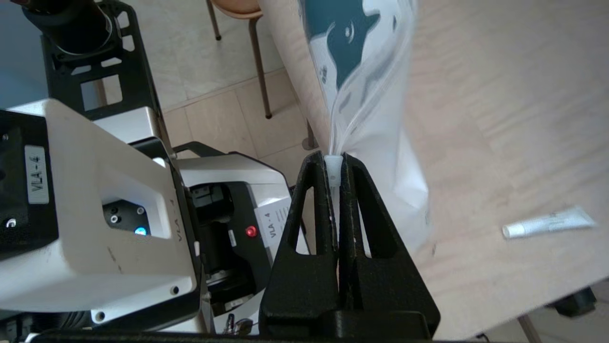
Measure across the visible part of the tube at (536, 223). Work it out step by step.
Actual size ≈ 7.2 cm
Edge pixels: (502, 229), (588, 215)
Size in pixels = √((588 − 502)² + (229 − 215)²) = 87 px
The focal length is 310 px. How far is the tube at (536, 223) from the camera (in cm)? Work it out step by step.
Distance from the camera = focal length × actual size / size in pixels = 310 × 7.2 / 87 = 25.7 cm
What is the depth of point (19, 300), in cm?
21.1
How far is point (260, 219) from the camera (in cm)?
78.3
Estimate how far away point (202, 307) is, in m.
0.405
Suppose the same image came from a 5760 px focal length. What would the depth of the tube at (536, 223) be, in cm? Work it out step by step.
Distance from the camera = focal length × actual size / size in pixels = 5760 × 7.2 / 87 = 476.7 cm
